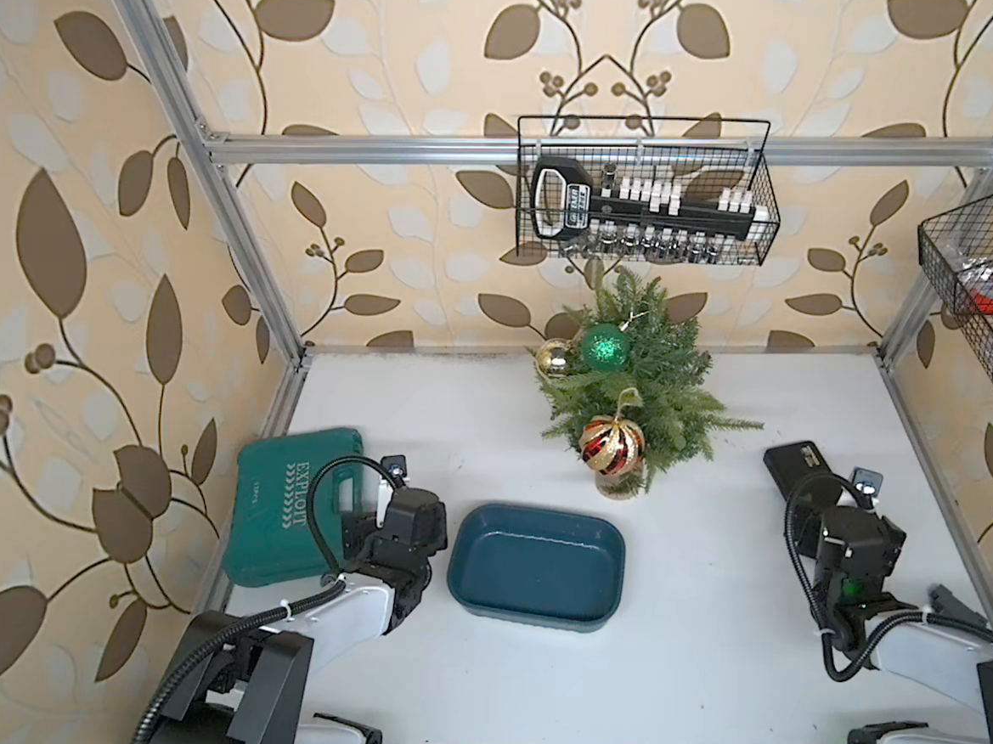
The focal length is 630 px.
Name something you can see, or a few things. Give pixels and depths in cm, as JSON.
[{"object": "gold shiny ball ornament", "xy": [555, 358], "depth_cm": 79.8}, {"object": "green glitter ball ornament", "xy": [606, 347], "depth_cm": 71.8}, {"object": "socket set black holder", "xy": [564, 204], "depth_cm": 86.8}, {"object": "red item in basket", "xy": [989, 297], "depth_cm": 82.7}]
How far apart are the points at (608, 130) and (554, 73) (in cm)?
11.6
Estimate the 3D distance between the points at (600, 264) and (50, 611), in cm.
91.1
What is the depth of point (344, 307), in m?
1.206
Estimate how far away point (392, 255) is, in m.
1.099
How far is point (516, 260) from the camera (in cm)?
111.3
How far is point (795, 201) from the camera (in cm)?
100.2
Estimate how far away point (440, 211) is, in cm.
103.8
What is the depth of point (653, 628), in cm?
88.3
